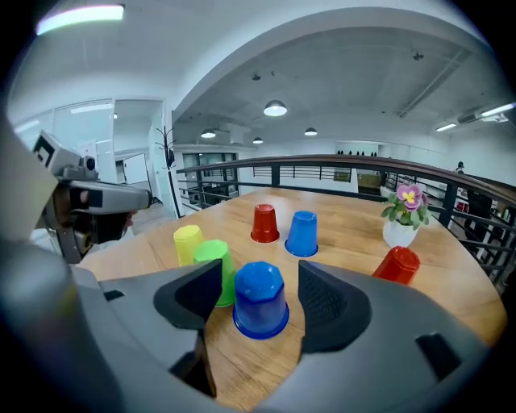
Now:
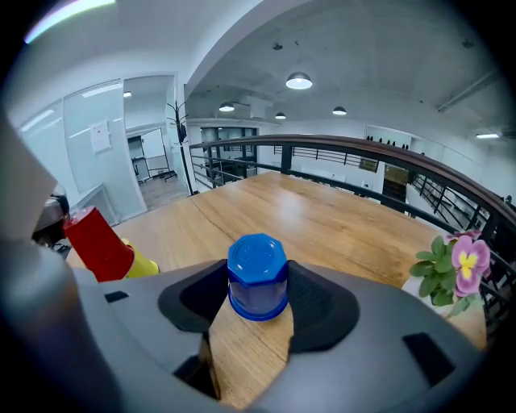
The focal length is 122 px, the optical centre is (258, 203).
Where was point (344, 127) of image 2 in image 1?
[316, 145]
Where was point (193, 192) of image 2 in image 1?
[180, 215]
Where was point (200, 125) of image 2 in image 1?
[182, 151]
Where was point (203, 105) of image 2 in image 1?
[186, 131]
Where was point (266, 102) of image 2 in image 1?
[244, 128]
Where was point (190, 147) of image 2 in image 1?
[177, 171]
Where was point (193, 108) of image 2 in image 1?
[177, 134]
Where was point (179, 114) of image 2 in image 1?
[167, 139]
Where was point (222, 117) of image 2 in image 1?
[204, 143]
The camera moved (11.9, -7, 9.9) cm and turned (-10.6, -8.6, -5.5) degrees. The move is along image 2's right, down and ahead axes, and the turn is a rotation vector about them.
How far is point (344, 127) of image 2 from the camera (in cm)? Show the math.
Match in image 1: (316, 145)
Lens distortion: too large to triangulate
Depth by eye ≈ 412.0 cm
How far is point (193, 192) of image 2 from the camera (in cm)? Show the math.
Match in image 1: (180, 215)
Lens distortion: too large to triangulate
Depth by eye ≈ 224.7 cm
